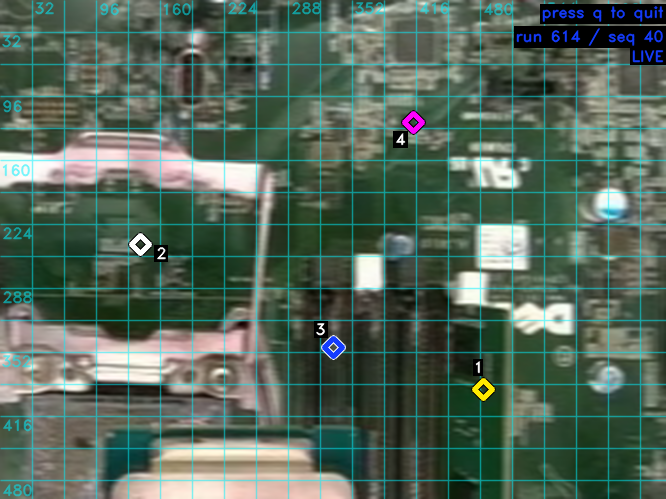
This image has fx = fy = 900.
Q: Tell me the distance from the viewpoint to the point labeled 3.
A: Roughly 22.9 cm from the viewpoint.
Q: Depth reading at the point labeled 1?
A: It's about 21.1 cm away.
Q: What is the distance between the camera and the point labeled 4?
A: 23.6 cm.
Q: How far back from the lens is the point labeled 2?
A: The camera is 22.4 cm from the point labeled 2.
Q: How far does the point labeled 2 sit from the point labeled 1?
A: The distance is about 8.9 cm.
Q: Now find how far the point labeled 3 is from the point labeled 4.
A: They're about 6.1 cm apart.
